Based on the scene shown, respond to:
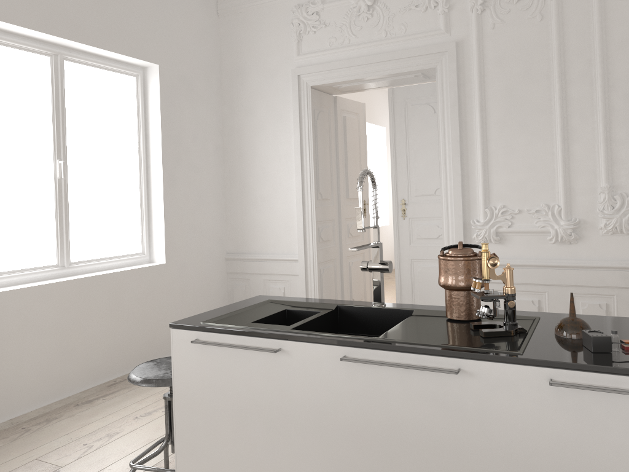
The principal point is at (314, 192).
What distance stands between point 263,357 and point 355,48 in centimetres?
357

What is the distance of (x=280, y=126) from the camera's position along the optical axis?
530 cm

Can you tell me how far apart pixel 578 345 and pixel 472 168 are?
116 inches

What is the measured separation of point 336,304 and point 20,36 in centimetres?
314

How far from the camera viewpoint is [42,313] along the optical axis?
3758 millimetres

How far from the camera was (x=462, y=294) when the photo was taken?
1.97 meters

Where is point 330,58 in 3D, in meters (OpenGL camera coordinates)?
(0.15, 1.25, -5.04)

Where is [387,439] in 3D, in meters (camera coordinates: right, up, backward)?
(0.23, -0.77, -1.69)

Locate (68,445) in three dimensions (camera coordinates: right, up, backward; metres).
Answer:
(-1.39, -1.44, -3.08)

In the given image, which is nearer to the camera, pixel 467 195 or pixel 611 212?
pixel 611 212

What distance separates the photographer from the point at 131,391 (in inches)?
155

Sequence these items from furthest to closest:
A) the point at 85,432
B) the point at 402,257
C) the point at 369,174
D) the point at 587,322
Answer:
the point at 402,257, the point at 85,432, the point at 369,174, the point at 587,322

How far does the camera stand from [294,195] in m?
5.23

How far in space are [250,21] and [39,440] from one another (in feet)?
13.2

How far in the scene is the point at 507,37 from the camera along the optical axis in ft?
14.1

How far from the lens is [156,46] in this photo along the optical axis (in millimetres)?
4826

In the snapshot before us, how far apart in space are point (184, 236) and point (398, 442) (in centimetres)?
371

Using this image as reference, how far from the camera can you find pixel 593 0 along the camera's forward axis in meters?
4.01

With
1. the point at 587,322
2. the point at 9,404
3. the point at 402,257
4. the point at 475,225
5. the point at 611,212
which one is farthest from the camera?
the point at 402,257

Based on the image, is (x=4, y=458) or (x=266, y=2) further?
(x=266, y=2)

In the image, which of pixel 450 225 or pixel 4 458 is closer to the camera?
pixel 4 458

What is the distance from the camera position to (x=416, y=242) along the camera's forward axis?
5.25 meters

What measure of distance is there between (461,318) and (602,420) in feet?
2.02
